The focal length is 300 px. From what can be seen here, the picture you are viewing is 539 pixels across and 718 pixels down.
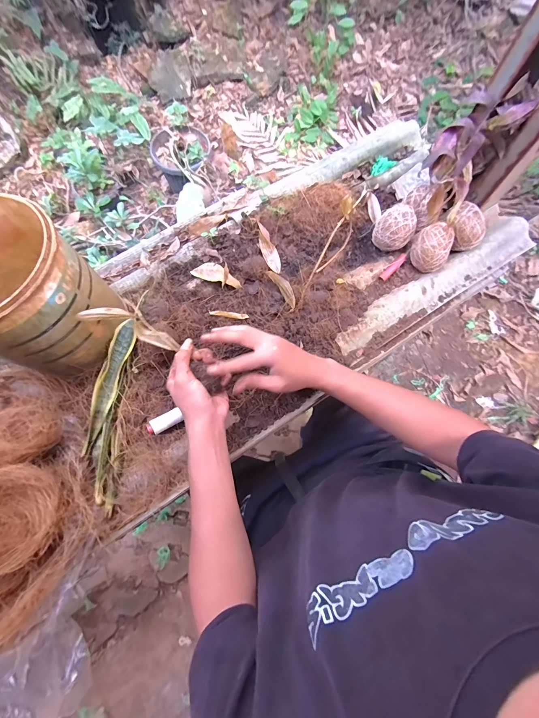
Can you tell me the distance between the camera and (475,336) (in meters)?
1.219

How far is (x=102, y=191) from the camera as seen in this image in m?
1.624

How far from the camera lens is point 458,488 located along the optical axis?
324mm

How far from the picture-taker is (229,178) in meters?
1.879

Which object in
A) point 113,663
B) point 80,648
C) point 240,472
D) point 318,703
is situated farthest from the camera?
point 113,663

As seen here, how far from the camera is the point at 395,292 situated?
51.3cm

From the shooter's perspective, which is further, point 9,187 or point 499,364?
point 9,187

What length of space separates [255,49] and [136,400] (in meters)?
2.674

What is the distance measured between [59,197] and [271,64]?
1.609 metres

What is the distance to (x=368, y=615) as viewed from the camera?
8.50 inches

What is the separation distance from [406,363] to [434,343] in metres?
0.147

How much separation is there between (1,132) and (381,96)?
237.9 cm

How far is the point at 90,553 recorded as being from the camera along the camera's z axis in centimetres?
38.8

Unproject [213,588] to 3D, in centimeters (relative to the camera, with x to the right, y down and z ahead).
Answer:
(-5.8, 24.1, 31.5)

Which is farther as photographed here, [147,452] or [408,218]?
[408,218]

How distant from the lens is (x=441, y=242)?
18.70 inches

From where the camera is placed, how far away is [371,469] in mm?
473

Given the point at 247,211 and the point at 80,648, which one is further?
the point at 247,211

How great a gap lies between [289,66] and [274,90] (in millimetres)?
225

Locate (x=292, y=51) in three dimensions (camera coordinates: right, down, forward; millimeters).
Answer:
(157, -2107, 2058)

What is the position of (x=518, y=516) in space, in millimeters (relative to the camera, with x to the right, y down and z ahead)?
(212, 134, 255)

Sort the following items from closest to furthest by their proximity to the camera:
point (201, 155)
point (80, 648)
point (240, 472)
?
point (80, 648) → point (240, 472) → point (201, 155)

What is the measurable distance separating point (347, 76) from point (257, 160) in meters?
0.934
